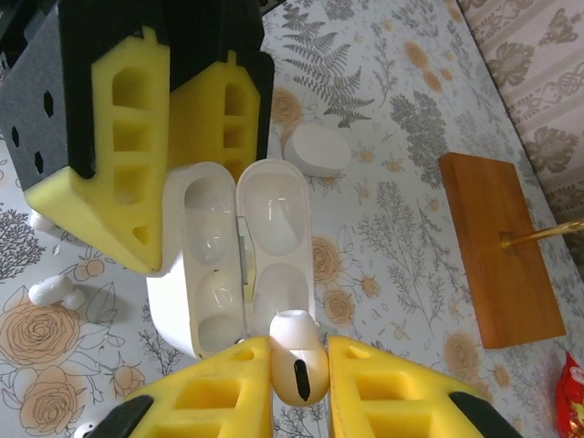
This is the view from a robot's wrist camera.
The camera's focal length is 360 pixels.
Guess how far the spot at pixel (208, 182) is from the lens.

approximately 101 mm

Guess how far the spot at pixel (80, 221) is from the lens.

approximately 91 mm

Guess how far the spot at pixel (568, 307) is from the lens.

approximately 441 mm

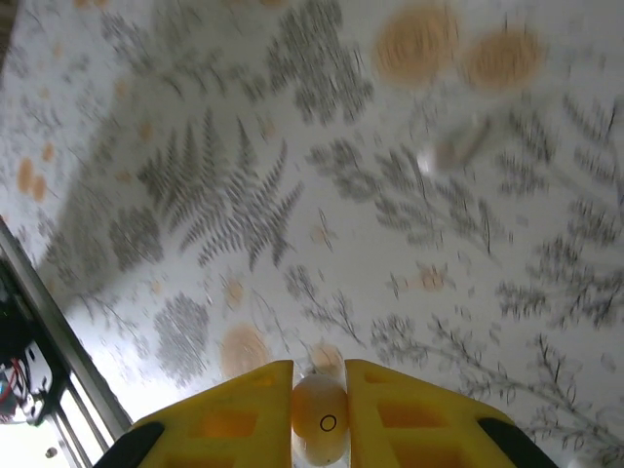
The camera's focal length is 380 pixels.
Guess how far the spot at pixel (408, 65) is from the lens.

approximately 182 mm

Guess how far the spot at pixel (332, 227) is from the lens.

approximately 200 mm

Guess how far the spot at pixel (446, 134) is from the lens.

approximately 170 mm

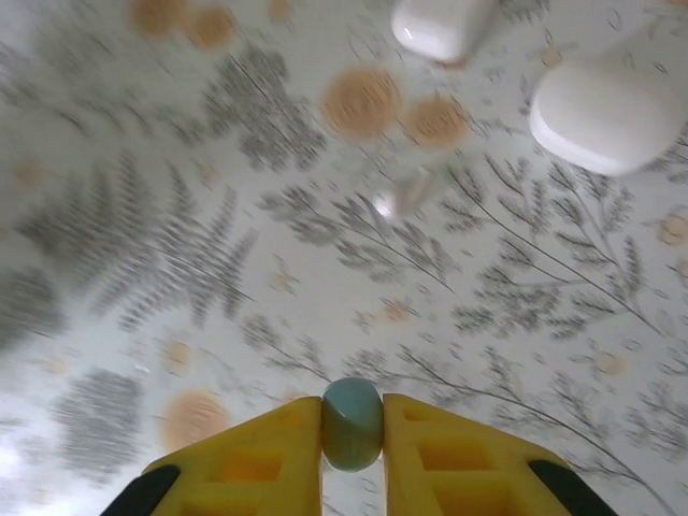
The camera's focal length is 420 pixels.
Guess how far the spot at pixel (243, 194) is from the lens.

approximately 231 mm

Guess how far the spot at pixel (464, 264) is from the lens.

approximately 203 mm

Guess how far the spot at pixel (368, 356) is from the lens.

approximately 207 mm

